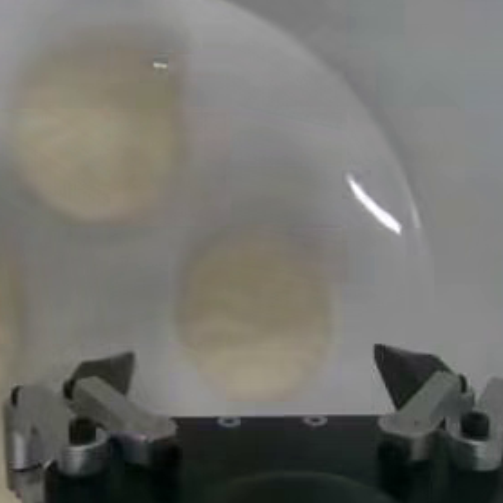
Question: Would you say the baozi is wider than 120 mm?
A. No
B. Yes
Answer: A

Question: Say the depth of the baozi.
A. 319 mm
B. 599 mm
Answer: A

